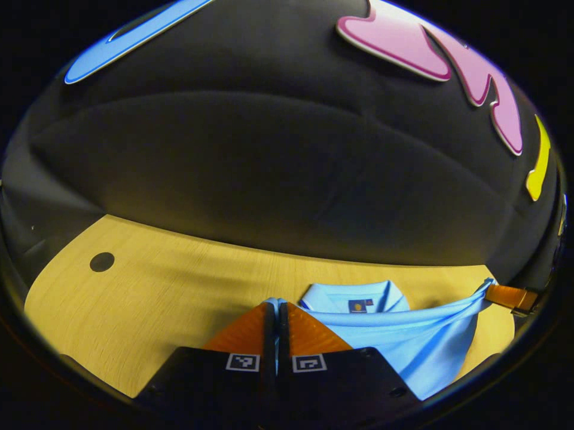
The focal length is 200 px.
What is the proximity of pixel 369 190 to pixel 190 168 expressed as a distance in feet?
0.631

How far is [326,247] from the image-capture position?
0.904ft

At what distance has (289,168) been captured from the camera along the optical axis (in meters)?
0.175

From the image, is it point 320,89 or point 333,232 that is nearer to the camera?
point 320,89

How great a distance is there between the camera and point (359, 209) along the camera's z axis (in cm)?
21.3

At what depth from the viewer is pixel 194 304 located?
204 mm

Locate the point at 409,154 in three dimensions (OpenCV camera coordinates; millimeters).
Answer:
(123, -69, 154)

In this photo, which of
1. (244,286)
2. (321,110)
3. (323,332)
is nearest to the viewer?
(323,332)

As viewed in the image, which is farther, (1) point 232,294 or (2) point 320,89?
(1) point 232,294

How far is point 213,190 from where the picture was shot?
20.1cm

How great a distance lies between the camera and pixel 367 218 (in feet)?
0.738

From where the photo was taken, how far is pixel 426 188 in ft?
0.595

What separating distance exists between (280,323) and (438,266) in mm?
406

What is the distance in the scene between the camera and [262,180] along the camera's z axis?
18.7 cm

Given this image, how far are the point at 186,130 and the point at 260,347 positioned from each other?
0.196 meters

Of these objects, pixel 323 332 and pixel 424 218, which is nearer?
pixel 323 332

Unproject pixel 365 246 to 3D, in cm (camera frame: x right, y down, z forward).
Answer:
(11.9, 5.4, 27.0)

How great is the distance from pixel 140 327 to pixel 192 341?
3.08 inches

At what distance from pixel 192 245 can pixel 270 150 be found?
0.224m

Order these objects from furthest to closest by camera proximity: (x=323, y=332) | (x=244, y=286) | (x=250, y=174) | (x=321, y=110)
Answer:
(x=244, y=286)
(x=250, y=174)
(x=321, y=110)
(x=323, y=332)

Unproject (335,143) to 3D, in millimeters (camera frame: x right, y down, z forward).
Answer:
(42, -70, 152)

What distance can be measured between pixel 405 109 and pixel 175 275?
1.157ft

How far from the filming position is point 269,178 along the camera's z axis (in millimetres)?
185
